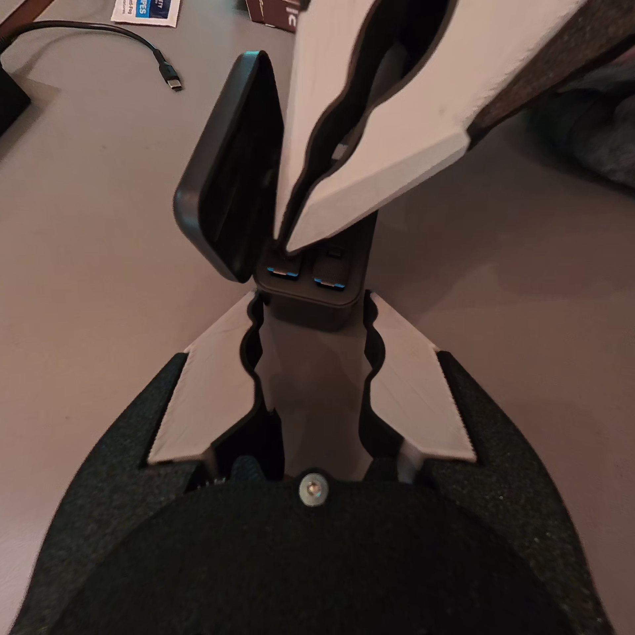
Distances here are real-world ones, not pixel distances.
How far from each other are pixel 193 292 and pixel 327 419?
10.8 cm

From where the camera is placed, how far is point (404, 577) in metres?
0.041

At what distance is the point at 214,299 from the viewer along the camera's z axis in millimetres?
160

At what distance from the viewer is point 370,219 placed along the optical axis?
121 millimetres

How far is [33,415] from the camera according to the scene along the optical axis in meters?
0.137

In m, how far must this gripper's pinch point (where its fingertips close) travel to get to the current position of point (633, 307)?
0.204

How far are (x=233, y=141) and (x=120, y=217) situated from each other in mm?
132

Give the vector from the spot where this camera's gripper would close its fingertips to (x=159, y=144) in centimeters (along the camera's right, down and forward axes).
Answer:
(-11.2, -10.9, 3.7)

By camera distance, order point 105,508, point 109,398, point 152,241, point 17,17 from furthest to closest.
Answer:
point 17,17
point 152,241
point 109,398
point 105,508

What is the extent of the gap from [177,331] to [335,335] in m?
0.091

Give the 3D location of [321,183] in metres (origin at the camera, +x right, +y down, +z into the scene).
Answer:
(0.001, -0.042, 0.083)

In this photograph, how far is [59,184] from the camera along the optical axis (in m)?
0.176

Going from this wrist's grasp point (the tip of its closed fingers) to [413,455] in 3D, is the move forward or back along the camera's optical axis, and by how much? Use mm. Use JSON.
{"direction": "back", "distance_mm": 89}

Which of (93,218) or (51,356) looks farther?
(93,218)

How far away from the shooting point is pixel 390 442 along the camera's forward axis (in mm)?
68

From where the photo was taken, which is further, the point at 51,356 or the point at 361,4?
the point at 51,356

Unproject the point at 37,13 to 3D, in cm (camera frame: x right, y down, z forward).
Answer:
(-23.0, -25.0, 21.9)

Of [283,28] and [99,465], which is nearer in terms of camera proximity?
[99,465]

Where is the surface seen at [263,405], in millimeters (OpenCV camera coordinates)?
(-16, 26, 79)

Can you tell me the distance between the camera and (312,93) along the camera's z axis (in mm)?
78

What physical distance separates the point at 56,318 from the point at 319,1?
0.622 feet

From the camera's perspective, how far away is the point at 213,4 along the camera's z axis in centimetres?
23.4

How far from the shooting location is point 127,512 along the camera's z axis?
0.052m

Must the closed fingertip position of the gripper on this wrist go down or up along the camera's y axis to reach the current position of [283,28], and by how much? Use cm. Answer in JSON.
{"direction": "up", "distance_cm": 23.2}

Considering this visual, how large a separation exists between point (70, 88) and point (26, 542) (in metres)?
0.290

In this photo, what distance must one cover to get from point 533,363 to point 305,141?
0.568ft

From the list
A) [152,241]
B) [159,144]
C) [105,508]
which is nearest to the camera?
[105,508]
